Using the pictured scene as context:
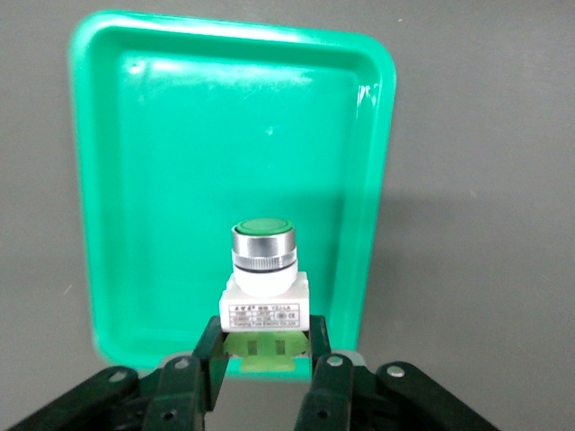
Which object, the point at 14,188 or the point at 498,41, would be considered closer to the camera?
the point at 498,41

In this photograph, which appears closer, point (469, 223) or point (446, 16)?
point (446, 16)

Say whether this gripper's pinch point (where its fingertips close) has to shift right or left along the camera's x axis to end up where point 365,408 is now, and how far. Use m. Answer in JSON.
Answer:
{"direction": "right", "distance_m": 0.033}

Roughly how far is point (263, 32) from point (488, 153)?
23.7cm

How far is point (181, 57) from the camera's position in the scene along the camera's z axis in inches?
11.95

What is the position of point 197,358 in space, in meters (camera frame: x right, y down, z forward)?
(-0.032, 0.048, 0.120)

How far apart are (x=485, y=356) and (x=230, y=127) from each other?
1.257 feet

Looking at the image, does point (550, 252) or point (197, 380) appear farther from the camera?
point (550, 252)

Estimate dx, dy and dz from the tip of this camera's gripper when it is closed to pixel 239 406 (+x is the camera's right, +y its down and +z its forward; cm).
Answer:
(-5.0, 16.1, 24.9)

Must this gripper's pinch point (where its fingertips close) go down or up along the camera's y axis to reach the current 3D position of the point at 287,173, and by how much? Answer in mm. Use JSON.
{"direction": "up", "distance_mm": 106}

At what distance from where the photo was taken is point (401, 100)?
31.9 cm

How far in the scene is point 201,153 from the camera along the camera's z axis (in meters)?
0.328

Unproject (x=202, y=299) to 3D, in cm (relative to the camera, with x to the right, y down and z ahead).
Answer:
(-9.3, 8.5, 37.0)

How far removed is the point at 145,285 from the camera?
0.364 m

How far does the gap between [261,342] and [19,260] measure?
33.6cm

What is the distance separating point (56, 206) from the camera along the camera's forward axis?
1.109 ft

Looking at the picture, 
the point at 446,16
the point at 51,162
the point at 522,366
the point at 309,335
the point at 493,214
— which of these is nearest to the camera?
the point at 309,335

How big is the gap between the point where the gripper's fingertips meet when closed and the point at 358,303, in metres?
0.198

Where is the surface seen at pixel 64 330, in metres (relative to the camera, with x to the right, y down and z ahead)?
(-0.247, 0.122, 0.377)

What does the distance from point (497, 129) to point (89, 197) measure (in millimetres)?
382

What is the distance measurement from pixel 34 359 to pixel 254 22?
42.4 cm

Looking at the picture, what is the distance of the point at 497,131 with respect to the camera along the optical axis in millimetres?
329

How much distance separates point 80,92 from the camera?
0.282 meters

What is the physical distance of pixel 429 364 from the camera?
0.403 metres

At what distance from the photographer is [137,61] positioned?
30.3cm

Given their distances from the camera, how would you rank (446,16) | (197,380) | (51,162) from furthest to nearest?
(51,162) → (446,16) → (197,380)

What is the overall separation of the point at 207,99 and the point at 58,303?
269mm
